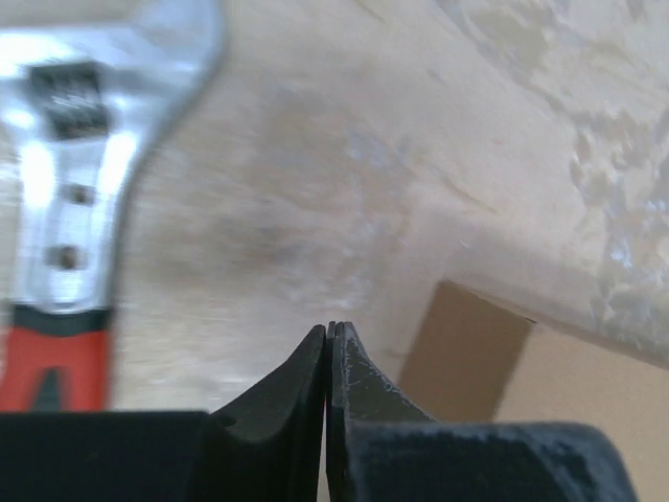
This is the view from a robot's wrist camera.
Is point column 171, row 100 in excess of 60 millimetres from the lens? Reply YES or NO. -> YES.
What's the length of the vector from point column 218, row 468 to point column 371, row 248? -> My estimate is 154 millimetres.
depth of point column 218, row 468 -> Looks like 40 millimetres.
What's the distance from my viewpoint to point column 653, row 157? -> It's 235 millimetres away.
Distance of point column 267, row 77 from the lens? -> That's 163 millimetres.
